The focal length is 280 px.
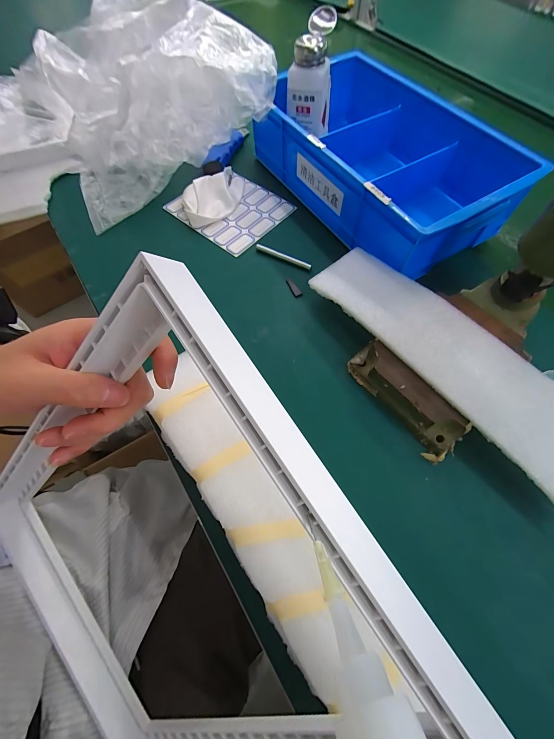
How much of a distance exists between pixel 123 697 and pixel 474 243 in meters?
0.610

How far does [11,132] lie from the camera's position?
43.6 centimetres

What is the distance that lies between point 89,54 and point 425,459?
0.717 m

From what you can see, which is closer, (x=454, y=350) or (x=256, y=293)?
(x=454, y=350)

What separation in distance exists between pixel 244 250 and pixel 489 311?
29.7cm

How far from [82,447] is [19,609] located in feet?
0.632

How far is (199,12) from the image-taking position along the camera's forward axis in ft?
1.122

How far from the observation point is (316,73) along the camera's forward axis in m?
0.359

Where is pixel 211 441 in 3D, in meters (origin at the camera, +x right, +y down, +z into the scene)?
(-0.054, 0.061, 0.232)

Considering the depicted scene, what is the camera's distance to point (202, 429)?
23.7cm

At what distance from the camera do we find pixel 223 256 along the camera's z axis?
15.01 inches

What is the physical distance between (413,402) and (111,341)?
242 millimetres

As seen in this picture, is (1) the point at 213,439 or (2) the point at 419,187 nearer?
(1) the point at 213,439

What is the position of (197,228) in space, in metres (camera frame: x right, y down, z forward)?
(-0.110, -0.193, 0.398)

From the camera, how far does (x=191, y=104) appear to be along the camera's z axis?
363mm

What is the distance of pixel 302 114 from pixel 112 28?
271 mm

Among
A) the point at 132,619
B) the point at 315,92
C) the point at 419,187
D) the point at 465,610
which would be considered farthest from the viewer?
the point at 419,187

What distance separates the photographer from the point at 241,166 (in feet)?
1.509

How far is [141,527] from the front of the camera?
0.360 meters

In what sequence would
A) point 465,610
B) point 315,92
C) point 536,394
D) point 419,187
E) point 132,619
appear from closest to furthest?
point 465,610, point 536,394, point 132,619, point 315,92, point 419,187

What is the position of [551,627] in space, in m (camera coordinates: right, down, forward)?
(0.201, 0.189, 0.196)

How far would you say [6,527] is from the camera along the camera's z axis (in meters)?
0.268

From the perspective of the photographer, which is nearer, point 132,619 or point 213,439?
point 213,439
